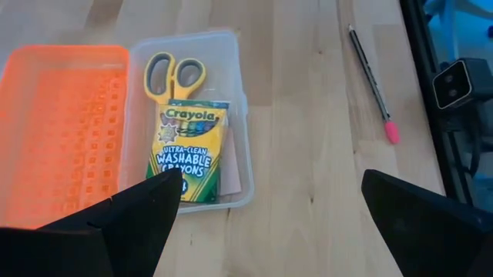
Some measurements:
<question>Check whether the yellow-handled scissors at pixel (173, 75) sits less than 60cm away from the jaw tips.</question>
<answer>yes</answer>
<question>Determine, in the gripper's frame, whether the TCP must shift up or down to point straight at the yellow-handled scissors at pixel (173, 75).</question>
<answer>up</answer>
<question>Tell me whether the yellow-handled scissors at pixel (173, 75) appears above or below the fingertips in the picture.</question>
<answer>above</answer>
